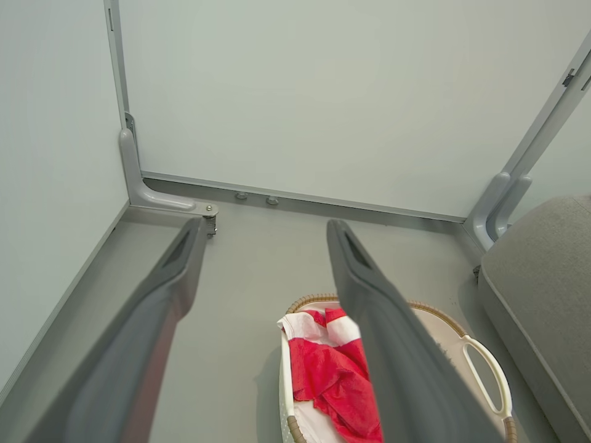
Camera-to-point at x=135, y=327 range? [m] Reply in plain English. The scene depth at the point at x=135, y=327 is 0.066 meters.
Camera-to-point at x=308, y=415 range? [m] Reply in plain English. The scene depth at the point at x=308, y=415 is 0.418 meters.
Camera-to-point at x=474, y=97 range? [m] Reply in plain English. The scene depth at the point at x=474, y=97 is 0.702 meters.
Camera-to-point at x=170, y=64 range? [m] Reply in plain English. The scene depth at the point at x=170, y=64 is 0.600 meters.
Camera-to-point at x=206, y=77 range? [m] Reply in plain English. The scene depth at the point at x=206, y=77 is 0.624 meters.
Camera-to-point at x=38, y=250 range? [m] Reply in plain English. The scene depth at the point at x=38, y=250 is 0.370 meters.
distance from camera to the point at x=97, y=227? [m] Reply in plain English. The estimated depth of the point at x=97, y=227 from the camera is 0.528 meters.
